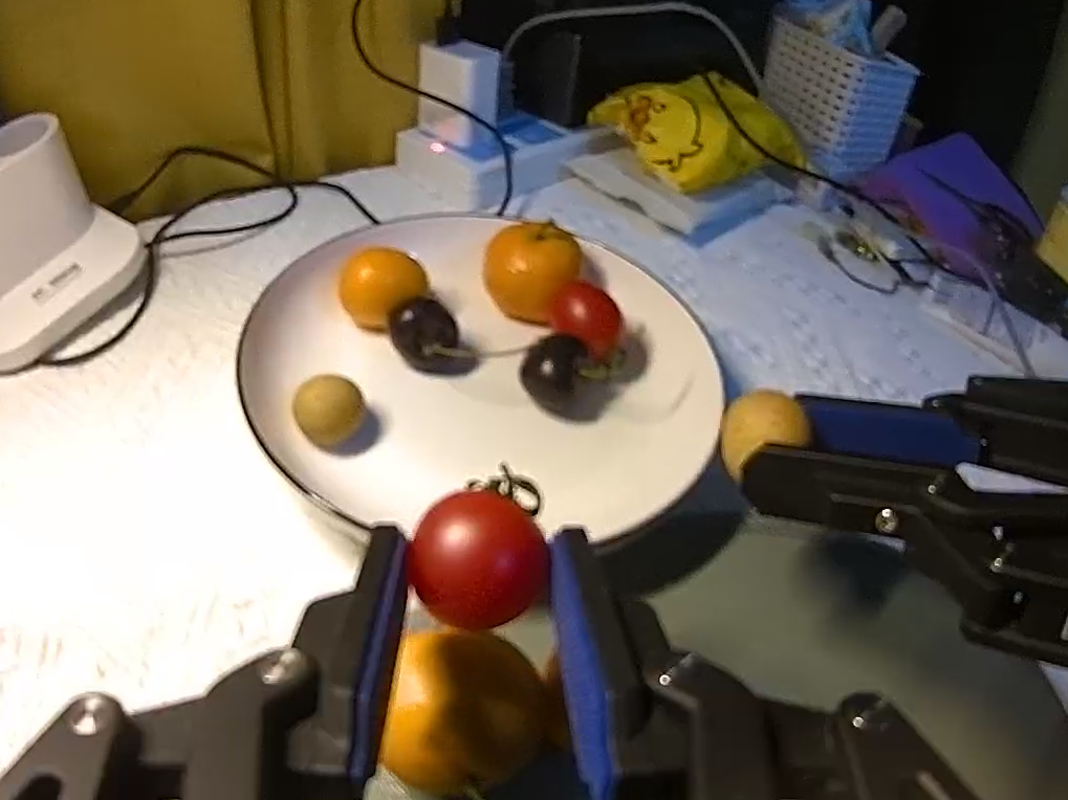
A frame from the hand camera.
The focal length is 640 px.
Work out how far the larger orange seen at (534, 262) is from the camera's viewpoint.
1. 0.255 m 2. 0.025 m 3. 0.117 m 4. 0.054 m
1.
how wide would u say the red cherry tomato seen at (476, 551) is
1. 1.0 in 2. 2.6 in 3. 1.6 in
1.
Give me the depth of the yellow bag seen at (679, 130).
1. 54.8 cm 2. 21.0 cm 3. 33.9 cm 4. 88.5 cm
3.
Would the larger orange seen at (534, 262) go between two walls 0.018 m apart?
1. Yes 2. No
2.
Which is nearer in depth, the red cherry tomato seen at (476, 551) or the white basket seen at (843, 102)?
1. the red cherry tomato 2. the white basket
1.
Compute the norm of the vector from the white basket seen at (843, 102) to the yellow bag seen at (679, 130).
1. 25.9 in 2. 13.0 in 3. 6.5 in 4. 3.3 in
3.
